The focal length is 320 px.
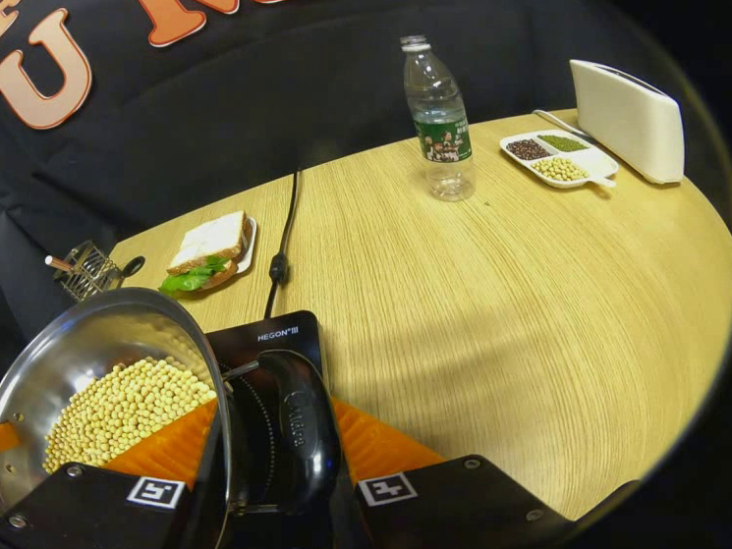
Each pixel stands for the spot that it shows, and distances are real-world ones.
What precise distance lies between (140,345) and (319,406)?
0.548 ft

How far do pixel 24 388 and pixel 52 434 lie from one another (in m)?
0.053

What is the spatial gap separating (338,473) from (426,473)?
2.7 cm

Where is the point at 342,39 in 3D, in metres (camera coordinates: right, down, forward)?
(0.003, -0.461, 0.408)

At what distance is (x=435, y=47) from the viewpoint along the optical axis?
44.2cm

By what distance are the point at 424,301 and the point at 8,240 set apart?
85.2 centimetres

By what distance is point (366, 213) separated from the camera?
39.6 cm

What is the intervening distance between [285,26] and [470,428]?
648 millimetres

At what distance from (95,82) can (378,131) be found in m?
0.567

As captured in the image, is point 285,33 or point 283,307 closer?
point 283,307

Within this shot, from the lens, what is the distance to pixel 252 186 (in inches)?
22.96

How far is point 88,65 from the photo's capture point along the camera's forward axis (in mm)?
272

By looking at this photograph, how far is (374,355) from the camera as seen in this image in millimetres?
256

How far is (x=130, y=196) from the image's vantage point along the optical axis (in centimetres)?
51.5

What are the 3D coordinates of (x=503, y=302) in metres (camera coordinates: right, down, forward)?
(0.124, 0.028, 0.260)

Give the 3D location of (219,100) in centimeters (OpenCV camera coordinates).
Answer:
(-23.5, -35.7, 43.6)

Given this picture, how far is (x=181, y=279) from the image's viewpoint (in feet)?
1.053

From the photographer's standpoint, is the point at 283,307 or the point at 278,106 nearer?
the point at 283,307

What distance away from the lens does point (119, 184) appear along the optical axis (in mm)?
485

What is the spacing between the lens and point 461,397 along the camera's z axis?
21.2 cm
